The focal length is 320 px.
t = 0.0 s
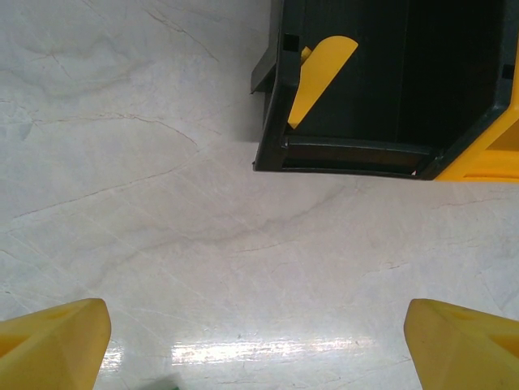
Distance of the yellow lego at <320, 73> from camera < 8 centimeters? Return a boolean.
False
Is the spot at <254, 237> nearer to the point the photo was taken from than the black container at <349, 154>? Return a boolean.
False
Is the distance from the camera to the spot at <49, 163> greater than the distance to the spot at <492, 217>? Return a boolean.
False
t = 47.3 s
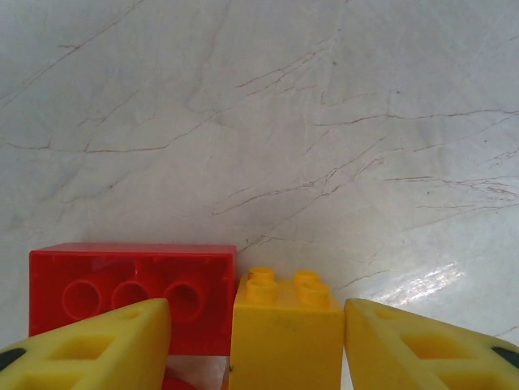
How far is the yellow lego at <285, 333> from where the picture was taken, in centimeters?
About 8.7 centimeters
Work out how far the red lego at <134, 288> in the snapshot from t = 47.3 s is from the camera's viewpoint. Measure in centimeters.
About 10.1 centimeters
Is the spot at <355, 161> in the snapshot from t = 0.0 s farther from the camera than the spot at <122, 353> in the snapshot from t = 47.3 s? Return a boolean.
True
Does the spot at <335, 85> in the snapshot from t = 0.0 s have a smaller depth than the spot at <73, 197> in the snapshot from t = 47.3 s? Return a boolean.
False
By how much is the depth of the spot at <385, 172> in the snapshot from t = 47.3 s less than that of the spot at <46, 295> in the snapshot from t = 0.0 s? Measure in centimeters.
8.1 centimeters
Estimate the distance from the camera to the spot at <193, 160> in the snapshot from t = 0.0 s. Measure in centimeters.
About 20.9 centimeters
